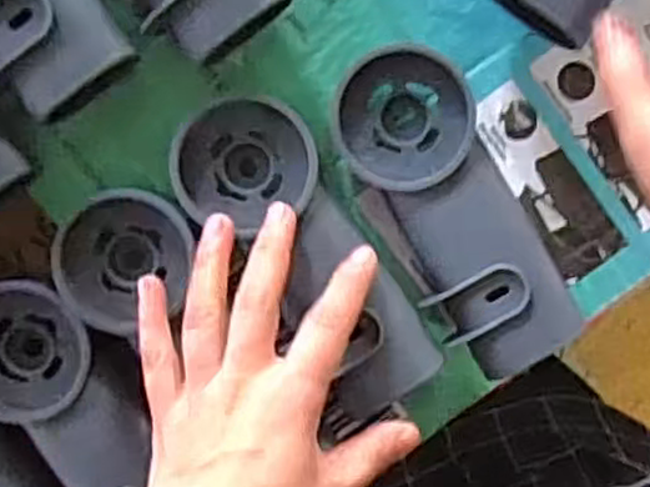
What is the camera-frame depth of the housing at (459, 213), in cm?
42.1
